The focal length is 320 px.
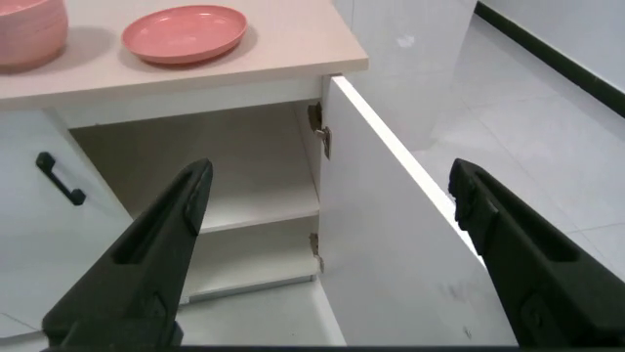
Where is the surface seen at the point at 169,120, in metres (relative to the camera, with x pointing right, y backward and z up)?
(-0.384, -0.868, 0.156)

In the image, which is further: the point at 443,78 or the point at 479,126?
the point at 479,126

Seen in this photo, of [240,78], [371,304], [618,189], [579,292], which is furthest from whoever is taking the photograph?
[618,189]

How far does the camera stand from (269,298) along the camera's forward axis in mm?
960

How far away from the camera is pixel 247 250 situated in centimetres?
92.2

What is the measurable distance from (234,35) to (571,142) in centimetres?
154.1

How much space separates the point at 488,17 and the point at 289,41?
2.107 metres

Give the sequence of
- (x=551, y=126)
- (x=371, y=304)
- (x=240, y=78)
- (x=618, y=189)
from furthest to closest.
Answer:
(x=551, y=126) > (x=618, y=189) > (x=371, y=304) > (x=240, y=78)

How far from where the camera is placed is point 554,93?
5.144 ft

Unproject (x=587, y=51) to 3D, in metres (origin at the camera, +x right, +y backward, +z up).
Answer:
(1.312, -1.492, 0.601)

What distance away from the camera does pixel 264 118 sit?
87.5 cm

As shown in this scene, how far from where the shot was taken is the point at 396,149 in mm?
323

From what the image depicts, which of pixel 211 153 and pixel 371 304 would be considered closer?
pixel 371 304

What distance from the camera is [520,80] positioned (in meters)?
1.634

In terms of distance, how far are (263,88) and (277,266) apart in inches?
23.33

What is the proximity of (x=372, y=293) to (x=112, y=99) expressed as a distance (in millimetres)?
446

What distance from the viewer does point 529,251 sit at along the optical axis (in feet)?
0.267

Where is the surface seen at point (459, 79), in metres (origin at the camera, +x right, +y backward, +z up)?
(0.777, -1.647, 0.512)

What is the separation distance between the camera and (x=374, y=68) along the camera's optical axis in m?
1.120

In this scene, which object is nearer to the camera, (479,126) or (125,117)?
(125,117)

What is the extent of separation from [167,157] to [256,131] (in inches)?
9.07

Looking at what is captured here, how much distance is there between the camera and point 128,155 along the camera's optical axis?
0.793 m

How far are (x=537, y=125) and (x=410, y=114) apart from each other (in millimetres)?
628
